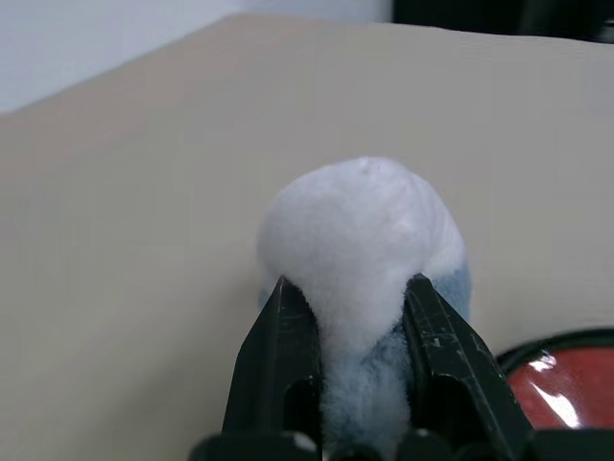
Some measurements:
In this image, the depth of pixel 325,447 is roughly 6 cm.
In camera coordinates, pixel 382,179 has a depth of 8 cm.
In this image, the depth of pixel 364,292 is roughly 7 cm.
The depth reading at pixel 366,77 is 41 cm.
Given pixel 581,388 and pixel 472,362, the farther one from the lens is pixel 581,388.
